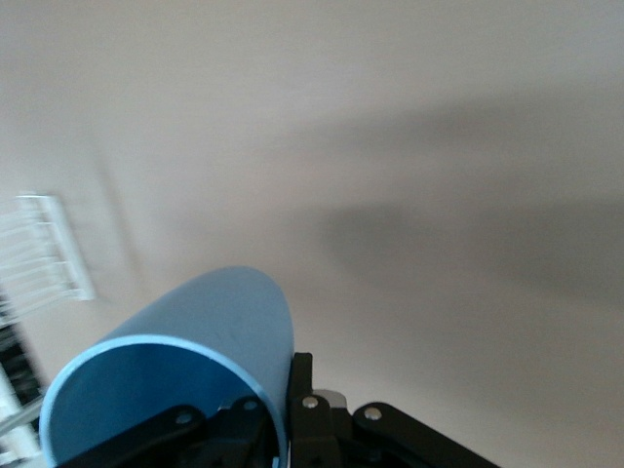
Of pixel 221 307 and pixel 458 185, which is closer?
pixel 221 307

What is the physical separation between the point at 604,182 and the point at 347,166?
184mm

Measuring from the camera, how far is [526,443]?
0.33 meters

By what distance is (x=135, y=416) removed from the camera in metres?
0.15

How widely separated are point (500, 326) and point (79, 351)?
1.12 m

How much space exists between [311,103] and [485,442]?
35.3cm

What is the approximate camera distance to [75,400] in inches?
4.96

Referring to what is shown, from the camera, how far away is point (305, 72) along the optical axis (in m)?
0.32

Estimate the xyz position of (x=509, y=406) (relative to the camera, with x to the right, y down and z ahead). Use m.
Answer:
(0.170, 0.149, 0.327)

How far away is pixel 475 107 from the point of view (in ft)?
0.85

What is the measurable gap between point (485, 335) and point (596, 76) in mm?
204

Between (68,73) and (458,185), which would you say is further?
(68,73)

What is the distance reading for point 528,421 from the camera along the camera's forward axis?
0.32 m

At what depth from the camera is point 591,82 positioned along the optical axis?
0.22 m

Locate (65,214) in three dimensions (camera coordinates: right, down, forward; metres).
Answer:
(-0.491, -0.041, 0.739)

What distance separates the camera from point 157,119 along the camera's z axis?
46.2 cm

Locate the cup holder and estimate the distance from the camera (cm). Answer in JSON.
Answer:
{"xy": [43, 251], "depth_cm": 86.1}

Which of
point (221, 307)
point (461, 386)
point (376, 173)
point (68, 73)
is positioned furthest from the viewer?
point (68, 73)
